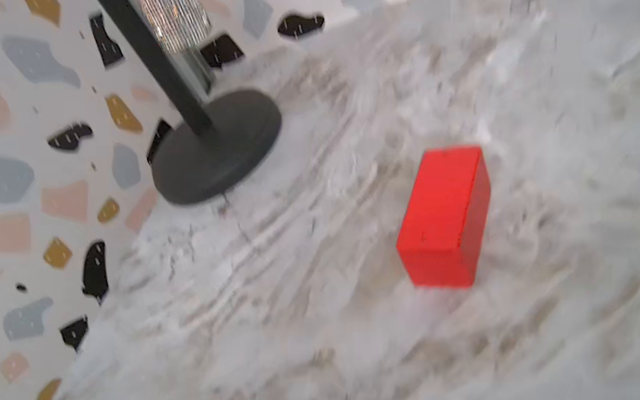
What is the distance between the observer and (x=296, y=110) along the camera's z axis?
380mm

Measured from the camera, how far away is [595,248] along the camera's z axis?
0.191m

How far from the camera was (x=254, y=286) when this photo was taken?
0.267m

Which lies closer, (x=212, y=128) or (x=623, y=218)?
(x=623, y=218)

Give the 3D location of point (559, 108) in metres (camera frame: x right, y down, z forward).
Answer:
(0.128, -0.044, 0.256)

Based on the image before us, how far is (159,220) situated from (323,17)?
234 millimetres

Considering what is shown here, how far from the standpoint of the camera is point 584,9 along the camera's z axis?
30.4cm

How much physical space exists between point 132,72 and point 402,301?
0.385 m

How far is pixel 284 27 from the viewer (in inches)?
19.01

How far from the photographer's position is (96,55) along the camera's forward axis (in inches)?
18.22

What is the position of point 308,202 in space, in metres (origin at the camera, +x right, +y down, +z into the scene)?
(-0.007, 0.004, 0.297)

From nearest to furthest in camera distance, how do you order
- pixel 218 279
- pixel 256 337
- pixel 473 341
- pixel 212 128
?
1. pixel 473 341
2. pixel 256 337
3. pixel 218 279
4. pixel 212 128

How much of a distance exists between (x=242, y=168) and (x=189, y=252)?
0.221ft

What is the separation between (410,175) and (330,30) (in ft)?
0.707

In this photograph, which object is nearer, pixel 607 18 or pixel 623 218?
pixel 623 218

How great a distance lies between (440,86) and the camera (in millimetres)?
317

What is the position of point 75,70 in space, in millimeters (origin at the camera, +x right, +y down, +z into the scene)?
(-207, -98, 441)

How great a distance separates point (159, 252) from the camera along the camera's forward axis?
33.2 cm

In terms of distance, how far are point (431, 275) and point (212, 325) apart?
0.126 meters

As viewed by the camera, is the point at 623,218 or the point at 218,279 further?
the point at 218,279

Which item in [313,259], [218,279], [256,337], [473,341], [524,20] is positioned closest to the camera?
[473,341]

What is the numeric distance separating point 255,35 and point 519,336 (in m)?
0.397

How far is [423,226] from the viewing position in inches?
7.97
